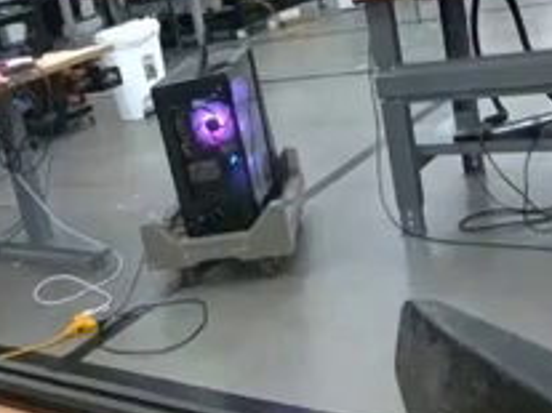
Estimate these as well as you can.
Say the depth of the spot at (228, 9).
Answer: Roughly 191.8 in from the viewpoint.
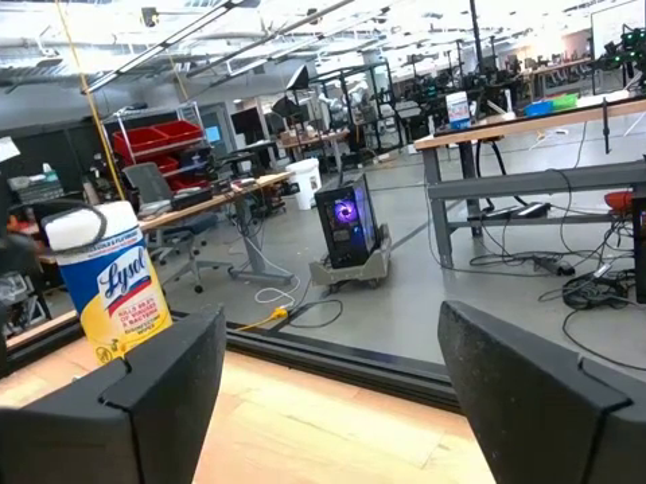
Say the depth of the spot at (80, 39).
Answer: Roughly 160.5 in from the viewpoint.
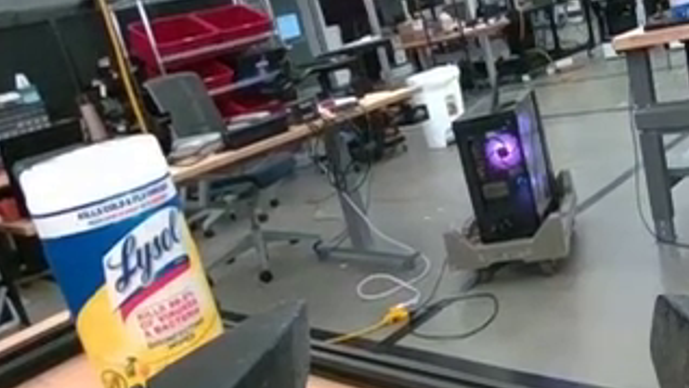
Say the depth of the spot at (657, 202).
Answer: Roughly 98.9 in from the viewpoint.
